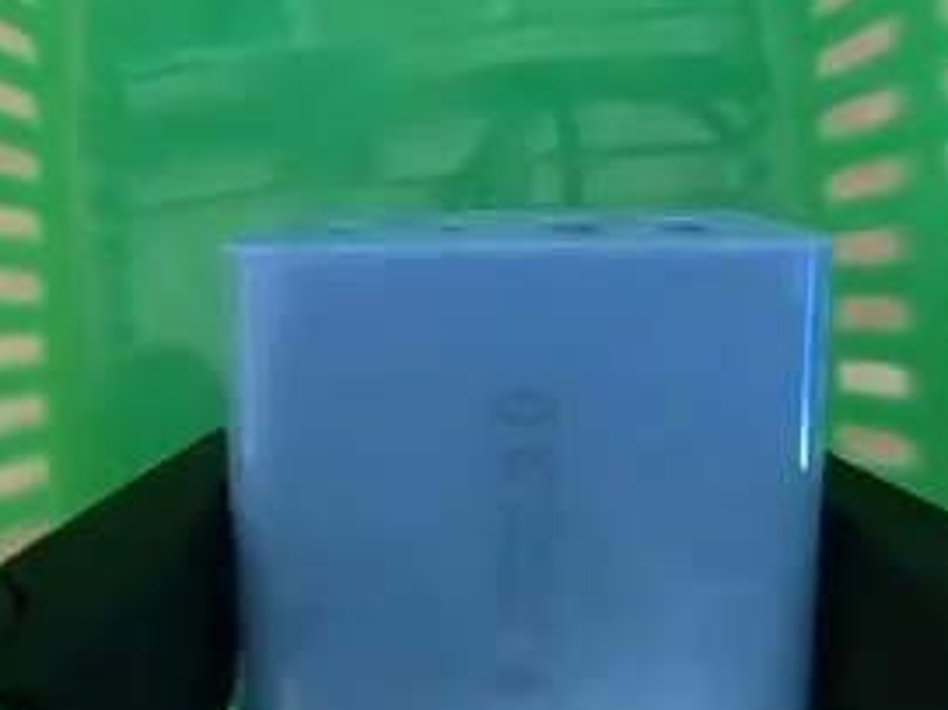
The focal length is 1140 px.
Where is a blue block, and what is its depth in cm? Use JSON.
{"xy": [529, 414], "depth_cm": 8.2}
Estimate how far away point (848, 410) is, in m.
0.133
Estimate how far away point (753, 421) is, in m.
0.081
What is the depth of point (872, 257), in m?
0.131
